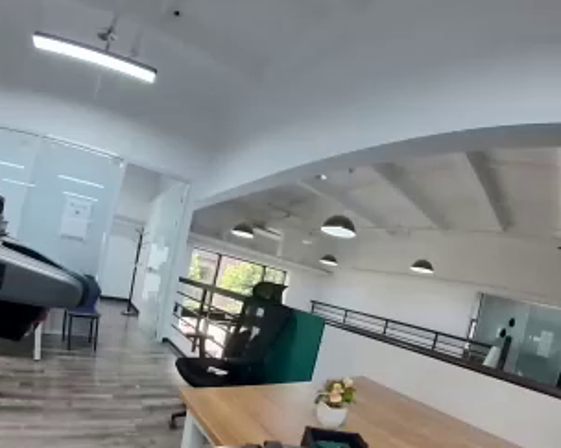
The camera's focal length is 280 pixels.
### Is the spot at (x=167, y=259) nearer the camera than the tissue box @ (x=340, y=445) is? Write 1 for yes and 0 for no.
0

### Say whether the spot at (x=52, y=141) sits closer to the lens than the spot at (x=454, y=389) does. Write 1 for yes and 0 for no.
0

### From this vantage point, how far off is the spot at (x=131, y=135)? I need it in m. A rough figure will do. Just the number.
3.6

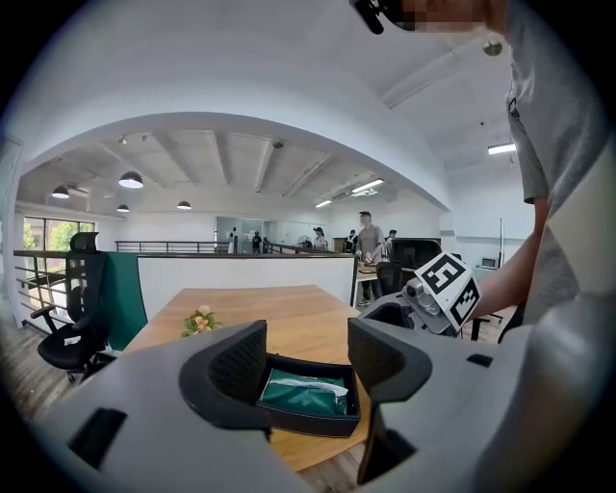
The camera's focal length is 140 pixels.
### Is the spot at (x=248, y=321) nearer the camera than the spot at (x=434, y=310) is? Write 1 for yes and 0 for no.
0

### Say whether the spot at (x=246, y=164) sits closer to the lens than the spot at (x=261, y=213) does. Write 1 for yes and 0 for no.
1

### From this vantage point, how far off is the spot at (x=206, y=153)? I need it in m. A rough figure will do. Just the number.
3.3

